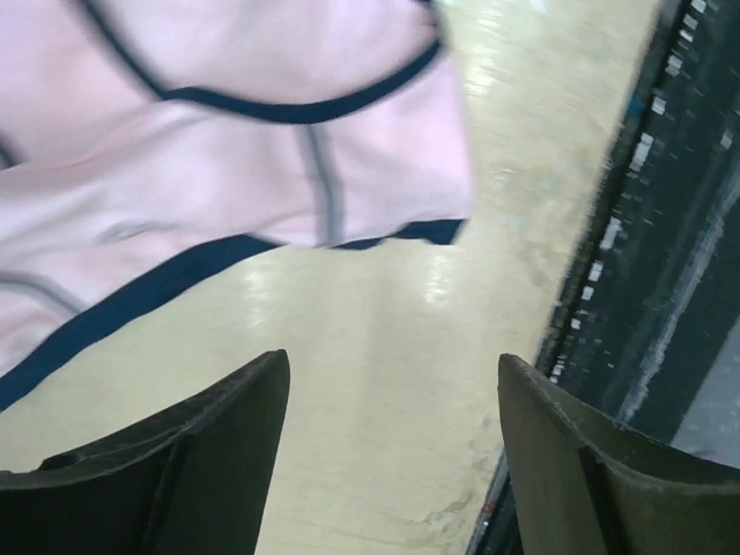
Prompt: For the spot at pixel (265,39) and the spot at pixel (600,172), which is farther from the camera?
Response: The spot at pixel (600,172).

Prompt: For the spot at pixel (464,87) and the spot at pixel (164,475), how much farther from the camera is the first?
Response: 15.1cm.

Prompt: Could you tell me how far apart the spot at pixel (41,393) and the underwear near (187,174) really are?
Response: 14.1cm.

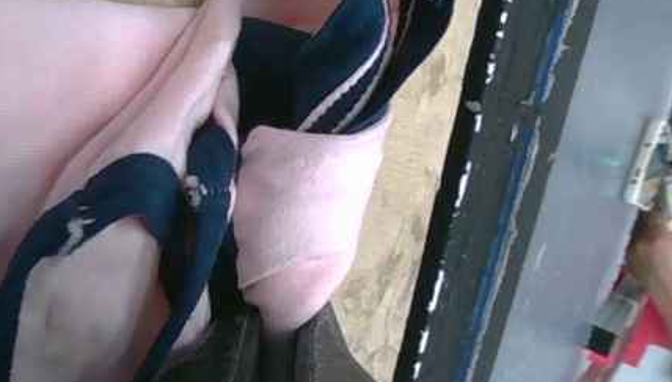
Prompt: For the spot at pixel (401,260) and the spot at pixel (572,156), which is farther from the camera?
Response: The spot at pixel (572,156).

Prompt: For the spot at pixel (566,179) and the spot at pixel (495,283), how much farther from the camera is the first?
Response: 6.6cm.

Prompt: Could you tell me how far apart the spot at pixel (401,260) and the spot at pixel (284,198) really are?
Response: 13.6cm.

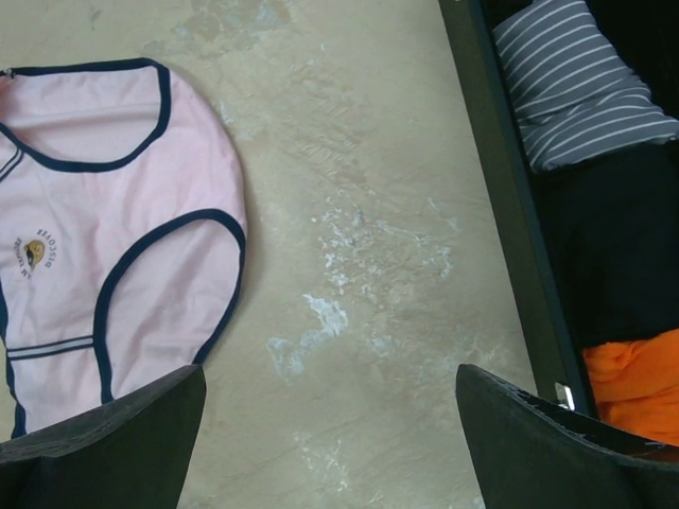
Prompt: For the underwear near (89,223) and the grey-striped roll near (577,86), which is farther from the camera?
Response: The underwear.

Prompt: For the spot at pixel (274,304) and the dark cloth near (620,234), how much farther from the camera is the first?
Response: 8.5cm.

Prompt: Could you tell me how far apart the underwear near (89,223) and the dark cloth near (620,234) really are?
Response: 33.3cm.

